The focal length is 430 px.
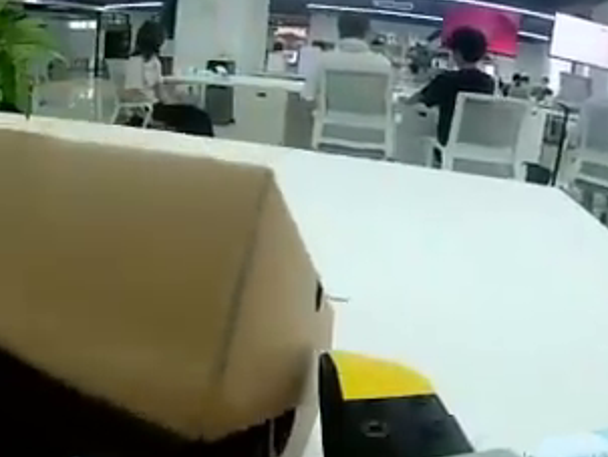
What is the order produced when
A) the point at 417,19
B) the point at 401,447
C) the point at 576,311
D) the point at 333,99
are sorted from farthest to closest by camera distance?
the point at 417,19 > the point at 333,99 > the point at 576,311 > the point at 401,447

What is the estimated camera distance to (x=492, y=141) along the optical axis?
7.036 ft

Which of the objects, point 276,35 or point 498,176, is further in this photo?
point 276,35

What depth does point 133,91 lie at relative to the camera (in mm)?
2881

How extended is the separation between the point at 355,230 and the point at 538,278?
0.784 ft

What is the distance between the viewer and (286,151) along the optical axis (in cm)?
91.7

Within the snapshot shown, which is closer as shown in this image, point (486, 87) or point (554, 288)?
point (554, 288)

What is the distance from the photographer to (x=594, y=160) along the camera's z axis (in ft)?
7.155

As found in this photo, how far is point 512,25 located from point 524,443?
3.203 metres

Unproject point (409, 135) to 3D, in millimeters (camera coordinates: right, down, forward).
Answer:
(708, -601, 2705)

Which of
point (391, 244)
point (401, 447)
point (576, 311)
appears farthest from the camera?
point (391, 244)

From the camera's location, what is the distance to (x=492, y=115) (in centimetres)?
207.2

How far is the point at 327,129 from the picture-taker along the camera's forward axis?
8.417 ft

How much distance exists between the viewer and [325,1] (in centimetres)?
425.7

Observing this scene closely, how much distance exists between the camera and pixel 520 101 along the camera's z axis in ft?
6.611

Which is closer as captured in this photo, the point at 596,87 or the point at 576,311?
the point at 576,311

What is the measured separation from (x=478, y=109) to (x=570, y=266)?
1825 millimetres

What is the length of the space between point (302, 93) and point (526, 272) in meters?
2.569

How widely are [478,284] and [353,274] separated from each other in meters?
0.136

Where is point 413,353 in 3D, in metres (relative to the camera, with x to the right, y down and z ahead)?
(0.086, 0.099, 0.315)

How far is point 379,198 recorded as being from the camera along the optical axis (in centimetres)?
67.3

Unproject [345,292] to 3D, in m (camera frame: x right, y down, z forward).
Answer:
(0.039, 0.061, 0.394)

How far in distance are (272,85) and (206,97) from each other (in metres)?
0.759
